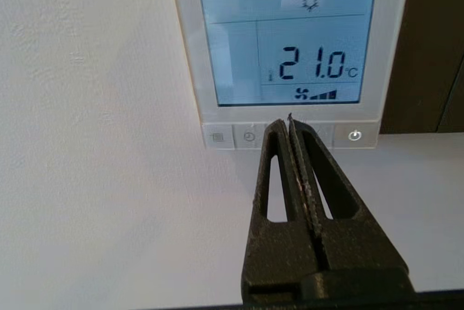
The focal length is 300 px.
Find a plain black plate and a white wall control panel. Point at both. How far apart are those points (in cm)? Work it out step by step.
Plain black plate: pixel (458, 51), depth ≈ 12.1 cm
White wall control panel: pixel (288, 51), depth ≈ 12.4 cm
Gap across the image ≈ 7.0 cm
Depth gap = 12.4 - 12.1 = 0.3 cm
Total distance = sqrt(gap across the image^2 + depth gap^2) = sqrt(7.0^2 + 0.3^2) = 7.0 cm
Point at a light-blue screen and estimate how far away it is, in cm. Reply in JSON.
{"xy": [237, 46], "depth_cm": 12.4}
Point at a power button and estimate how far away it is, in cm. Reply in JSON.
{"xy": [355, 135], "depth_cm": 14.2}
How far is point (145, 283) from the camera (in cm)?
25.0
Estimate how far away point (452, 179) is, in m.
0.173
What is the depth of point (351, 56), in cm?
12.2
